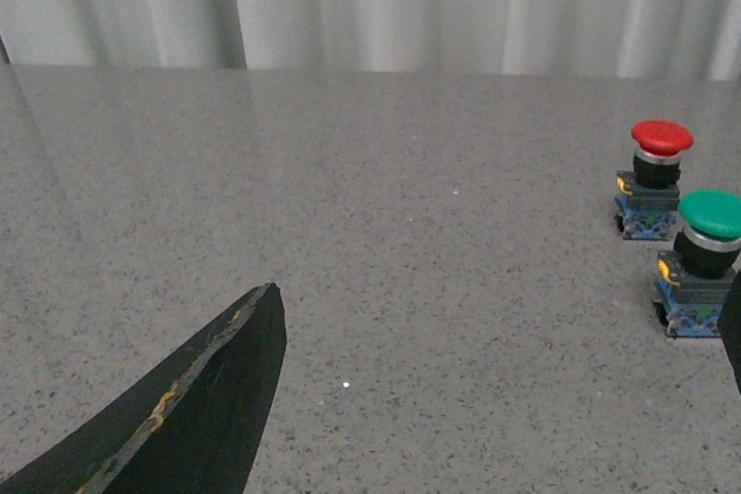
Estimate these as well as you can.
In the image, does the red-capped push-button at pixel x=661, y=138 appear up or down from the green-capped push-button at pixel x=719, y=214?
up

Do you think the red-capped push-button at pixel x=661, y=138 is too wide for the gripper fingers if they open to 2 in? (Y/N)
N

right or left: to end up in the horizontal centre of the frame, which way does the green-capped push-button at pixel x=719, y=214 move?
left

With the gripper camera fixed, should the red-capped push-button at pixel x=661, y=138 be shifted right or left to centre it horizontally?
left

